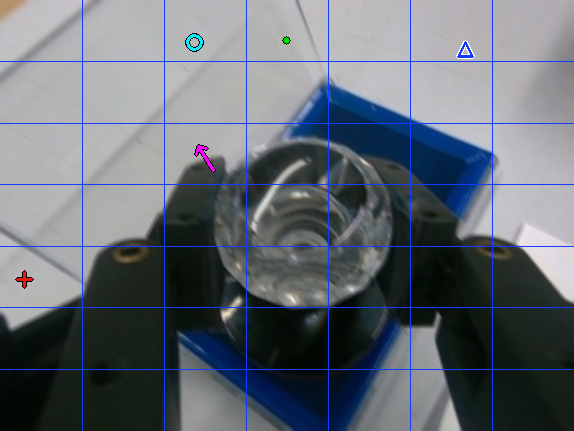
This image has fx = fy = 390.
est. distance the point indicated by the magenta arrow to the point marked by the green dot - 8.6 cm
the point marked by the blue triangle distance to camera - 21.4 cm
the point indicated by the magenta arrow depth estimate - 19.6 cm
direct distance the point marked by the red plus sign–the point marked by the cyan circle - 15.8 cm
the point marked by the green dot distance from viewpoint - 22.6 cm
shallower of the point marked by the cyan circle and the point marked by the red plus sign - the point marked by the red plus sign
